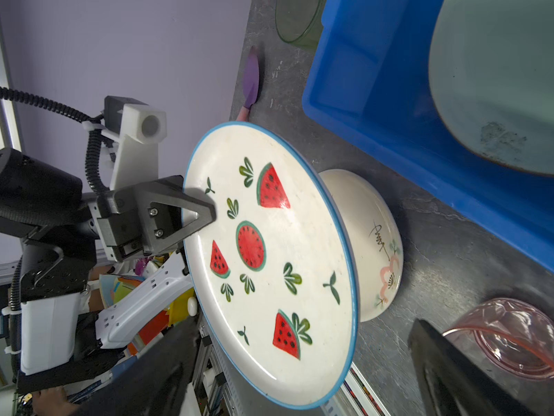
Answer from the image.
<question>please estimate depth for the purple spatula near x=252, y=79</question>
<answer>By my estimate, the purple spatula near x=252, y=79 is 49.5 cm from the camera.</answer>
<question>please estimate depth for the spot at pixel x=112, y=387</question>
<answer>By my estimate, the spot at pixel x=112, y=387 is 6.7 cm from the camera.</answer>
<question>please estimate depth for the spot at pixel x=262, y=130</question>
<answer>By my estimate, the spot at pixel x=262, y=130 is 14.8 cm from the camera.</answer>
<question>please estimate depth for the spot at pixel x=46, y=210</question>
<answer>By my estimate, the spot at pixel x=46, y=210 is 25.4 cm from the camera.</answer>
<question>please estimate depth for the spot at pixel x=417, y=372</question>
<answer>By my estimate, the spot at pixel x=417, y=372 is 8.6 cm from the camera.</answer>
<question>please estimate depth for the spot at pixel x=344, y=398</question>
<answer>By my estimate, the spot at pixel x=344, y=398 is 36.8 cm from the camera.</answer>
